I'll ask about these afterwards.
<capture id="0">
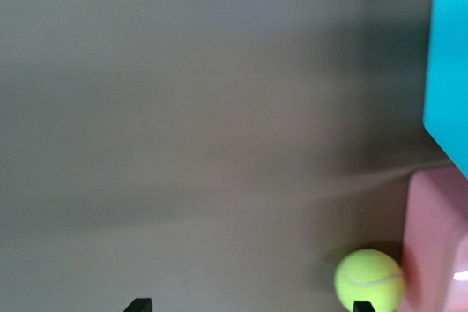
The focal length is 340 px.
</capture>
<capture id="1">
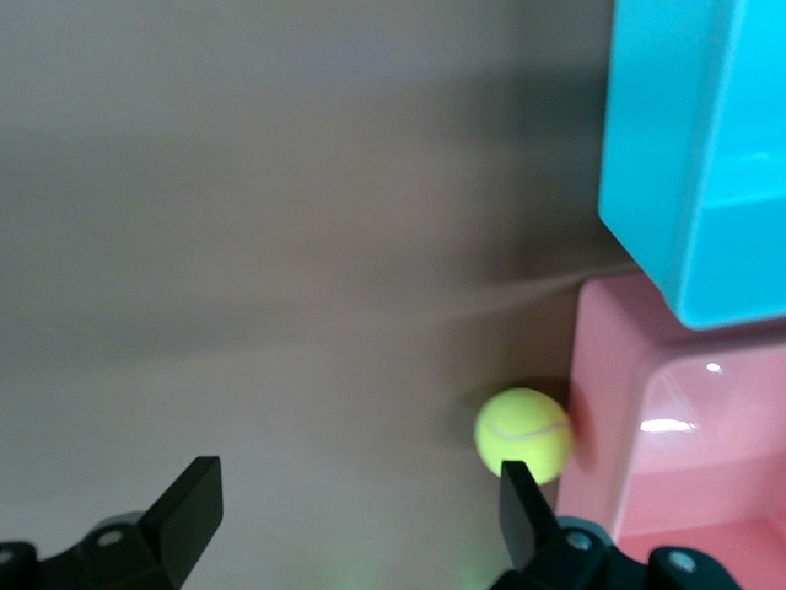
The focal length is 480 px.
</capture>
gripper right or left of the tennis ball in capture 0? left
